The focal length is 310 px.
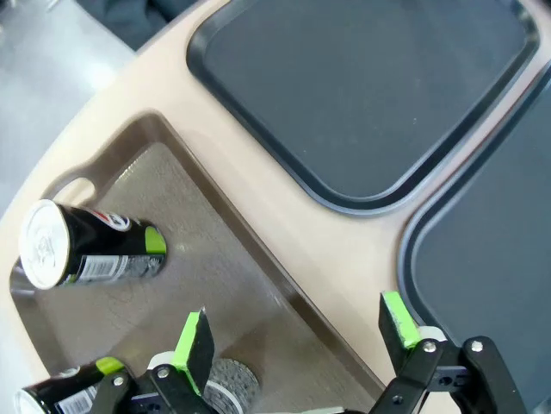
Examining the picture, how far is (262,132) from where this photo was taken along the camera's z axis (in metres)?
0.256

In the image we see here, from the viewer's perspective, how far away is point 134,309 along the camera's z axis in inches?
10.06

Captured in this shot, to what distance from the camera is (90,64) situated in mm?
1101

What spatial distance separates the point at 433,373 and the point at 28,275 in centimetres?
20.8

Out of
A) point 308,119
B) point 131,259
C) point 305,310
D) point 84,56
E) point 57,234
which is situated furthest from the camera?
point 84,56

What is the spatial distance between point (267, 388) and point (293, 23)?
330 millimetres

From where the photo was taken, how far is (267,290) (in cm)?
23.8

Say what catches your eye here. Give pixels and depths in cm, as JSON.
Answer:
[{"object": "brown tray", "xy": [258, 260], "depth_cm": 24.0}, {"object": "cans", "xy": [90, 254], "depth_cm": 16.0}, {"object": "bare table", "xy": [284, 208], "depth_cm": 24.7}]

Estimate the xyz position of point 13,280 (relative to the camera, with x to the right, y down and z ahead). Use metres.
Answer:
(-0.311, 0.082, 0.269)

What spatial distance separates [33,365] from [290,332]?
1.135 ft

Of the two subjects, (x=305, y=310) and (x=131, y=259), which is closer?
(x=131, y=259)

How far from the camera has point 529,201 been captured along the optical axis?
0.686 ft

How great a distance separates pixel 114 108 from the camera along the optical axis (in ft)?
0.948

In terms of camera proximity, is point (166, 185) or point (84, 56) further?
point (84, 56)

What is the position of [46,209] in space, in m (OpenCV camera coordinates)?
(-0.134, -0.001, 0.148)

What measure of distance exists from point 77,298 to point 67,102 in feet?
4.036

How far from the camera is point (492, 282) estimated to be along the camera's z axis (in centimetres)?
20.9

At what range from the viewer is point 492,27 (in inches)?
9.00
